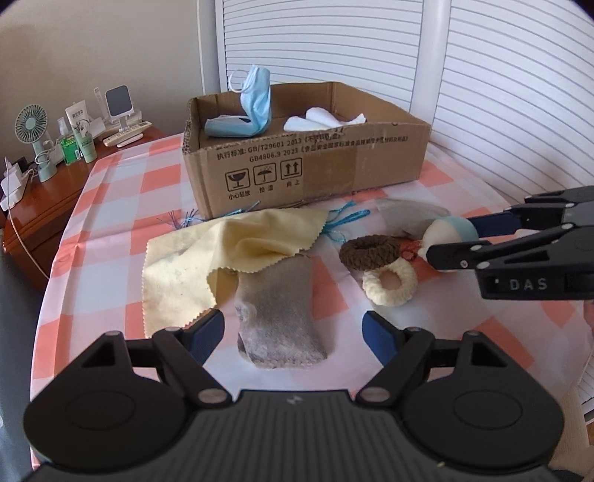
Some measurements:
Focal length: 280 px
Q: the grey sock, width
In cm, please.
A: 4.8 centimetres
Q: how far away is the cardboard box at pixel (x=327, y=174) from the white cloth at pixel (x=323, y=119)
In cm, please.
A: 16.9 centimetres
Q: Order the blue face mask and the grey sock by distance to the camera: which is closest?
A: the grey sock
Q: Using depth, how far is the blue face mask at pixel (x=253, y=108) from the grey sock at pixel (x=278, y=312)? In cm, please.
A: 28.5 centimetres
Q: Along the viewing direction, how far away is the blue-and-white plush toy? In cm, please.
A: 18.2 centimetres
